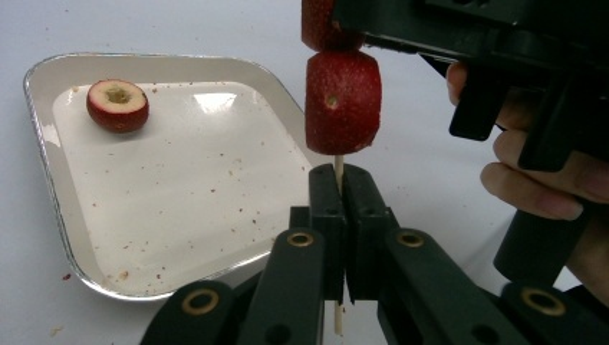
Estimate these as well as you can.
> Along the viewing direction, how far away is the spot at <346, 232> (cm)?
~8.0 cm
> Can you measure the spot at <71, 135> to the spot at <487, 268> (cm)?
~28.2 cm
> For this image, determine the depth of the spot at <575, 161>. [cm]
~10.7 cm
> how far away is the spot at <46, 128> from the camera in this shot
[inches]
~5.9 in
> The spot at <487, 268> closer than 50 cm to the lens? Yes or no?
Yes
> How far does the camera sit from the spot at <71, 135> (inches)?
~6.3 in
